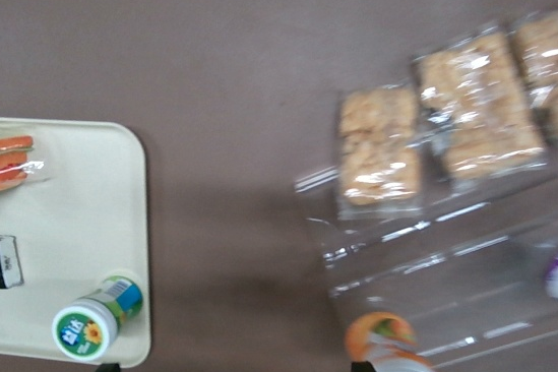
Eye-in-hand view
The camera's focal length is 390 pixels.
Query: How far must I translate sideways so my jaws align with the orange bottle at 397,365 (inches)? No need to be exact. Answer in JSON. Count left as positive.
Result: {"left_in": -4}
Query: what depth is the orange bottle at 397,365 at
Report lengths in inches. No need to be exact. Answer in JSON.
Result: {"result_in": 9}
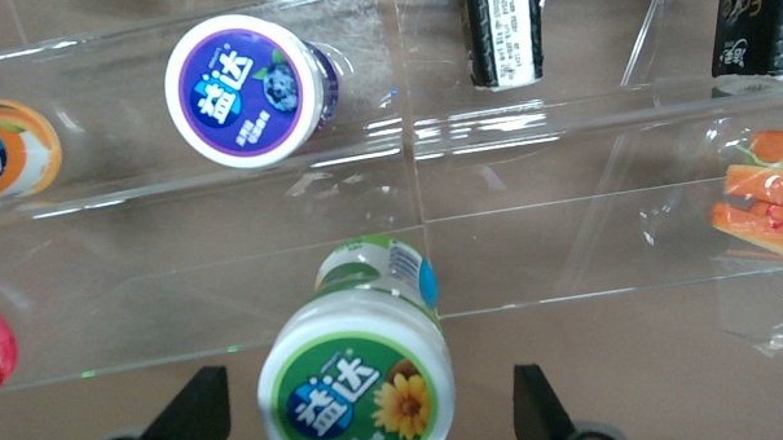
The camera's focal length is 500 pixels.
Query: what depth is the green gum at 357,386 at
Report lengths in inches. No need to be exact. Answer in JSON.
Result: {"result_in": 5}
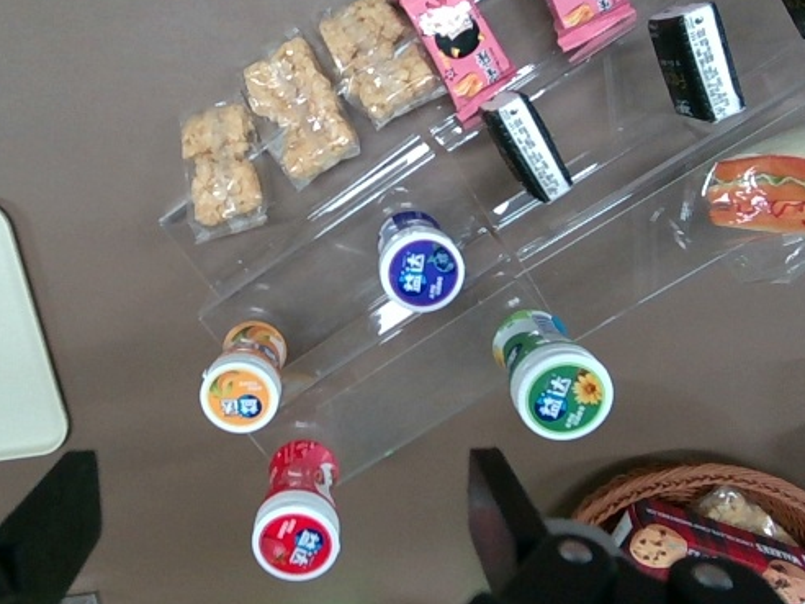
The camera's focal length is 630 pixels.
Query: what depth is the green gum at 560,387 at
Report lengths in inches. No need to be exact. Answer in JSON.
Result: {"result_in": 14}
